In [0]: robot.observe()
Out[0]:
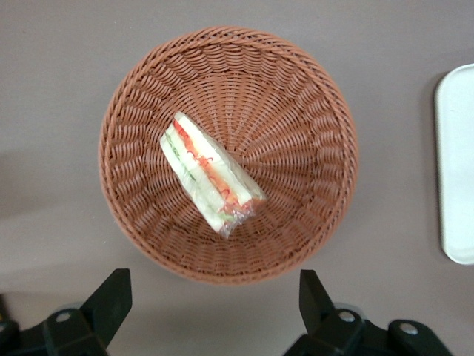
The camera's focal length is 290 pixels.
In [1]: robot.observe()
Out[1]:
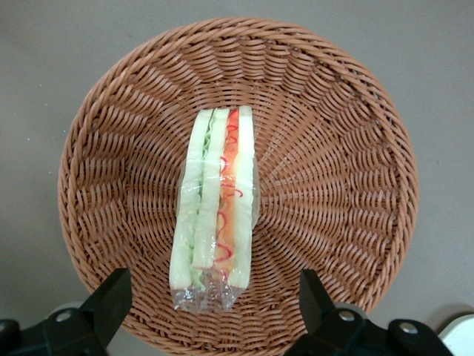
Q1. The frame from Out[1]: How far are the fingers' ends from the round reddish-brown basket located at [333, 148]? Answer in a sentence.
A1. Measured at the fingertips, my distance to the round reddish-brown basket located at [333, 148] is 16.9cm.

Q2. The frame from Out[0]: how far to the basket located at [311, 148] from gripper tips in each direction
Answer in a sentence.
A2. In gripper coordinates, the offset from the fingertips to the basket located at [311, 148] is 10.5cm to the right, 6.0cm up and 21.1cm forward.

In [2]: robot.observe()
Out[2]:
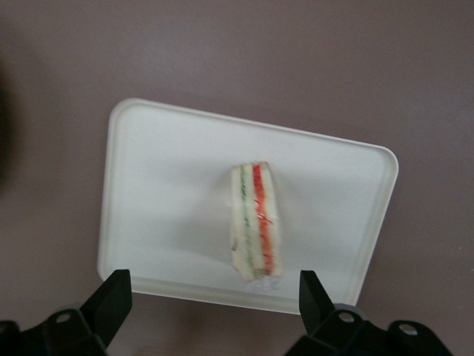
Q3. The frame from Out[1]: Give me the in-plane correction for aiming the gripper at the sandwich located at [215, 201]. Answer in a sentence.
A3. Getting the TCP in line with the sandwich located at [215, 201] takes 0.3cm to the left and 3.5cm up.

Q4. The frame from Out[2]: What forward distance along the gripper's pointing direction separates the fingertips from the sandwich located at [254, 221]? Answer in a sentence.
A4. Moving straight along its axis, the tool tip reaches the level of the sandwich located at [254, 221] after 16.1cm.

